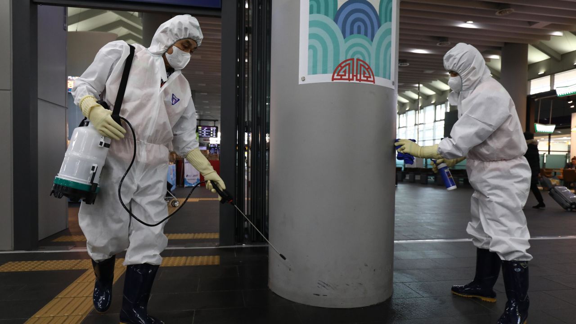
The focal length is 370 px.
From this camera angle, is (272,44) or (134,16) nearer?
(272,44)

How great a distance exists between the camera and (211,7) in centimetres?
398

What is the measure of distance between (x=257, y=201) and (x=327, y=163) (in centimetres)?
202

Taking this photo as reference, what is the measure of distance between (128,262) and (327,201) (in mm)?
1229

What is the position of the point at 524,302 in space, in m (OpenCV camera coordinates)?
(1.40, 0.83, 2.19)

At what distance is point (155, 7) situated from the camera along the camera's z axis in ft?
12.8

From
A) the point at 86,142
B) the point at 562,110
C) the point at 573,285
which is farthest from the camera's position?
the point at 562,110

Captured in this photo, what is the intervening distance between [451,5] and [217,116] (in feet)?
88.8

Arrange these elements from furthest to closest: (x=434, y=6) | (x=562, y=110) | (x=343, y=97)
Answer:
1. (x=562, y=110)
2. (x=434, y=6)
3. (x=343, y=97)

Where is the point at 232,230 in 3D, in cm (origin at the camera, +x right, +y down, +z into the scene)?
(-62, 76, 411)

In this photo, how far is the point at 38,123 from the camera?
4.04m

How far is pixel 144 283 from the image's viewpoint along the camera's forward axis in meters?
2.08

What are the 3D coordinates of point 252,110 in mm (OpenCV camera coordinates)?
(-414, -596, 4281)

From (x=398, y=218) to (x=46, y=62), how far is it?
5.51 meters

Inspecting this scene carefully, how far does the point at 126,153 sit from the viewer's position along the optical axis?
2.08 metres

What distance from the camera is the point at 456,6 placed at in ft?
28.2

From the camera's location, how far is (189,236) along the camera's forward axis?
15.4ft

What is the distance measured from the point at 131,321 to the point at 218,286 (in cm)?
86

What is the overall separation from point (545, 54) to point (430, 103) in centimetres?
831

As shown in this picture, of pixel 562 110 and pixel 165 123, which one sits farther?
pixel 562 110

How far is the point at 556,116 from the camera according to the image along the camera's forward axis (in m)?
18.1

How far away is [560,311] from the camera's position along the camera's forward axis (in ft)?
7.94

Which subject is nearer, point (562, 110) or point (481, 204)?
point (481, 204)
